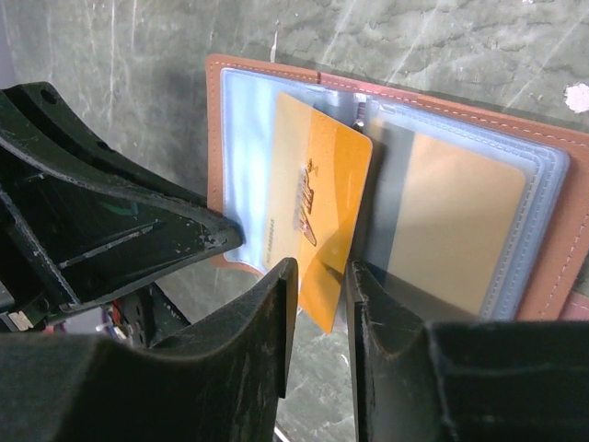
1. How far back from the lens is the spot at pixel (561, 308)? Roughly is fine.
4 inches
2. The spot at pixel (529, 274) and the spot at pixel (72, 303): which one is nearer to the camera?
the spot at pixel (529, 274)
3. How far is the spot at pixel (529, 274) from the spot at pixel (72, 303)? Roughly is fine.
7 inches
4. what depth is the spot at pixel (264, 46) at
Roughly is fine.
7 inches
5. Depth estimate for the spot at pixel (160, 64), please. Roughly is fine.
10 inches
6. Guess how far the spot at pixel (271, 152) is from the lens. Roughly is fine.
7 inches
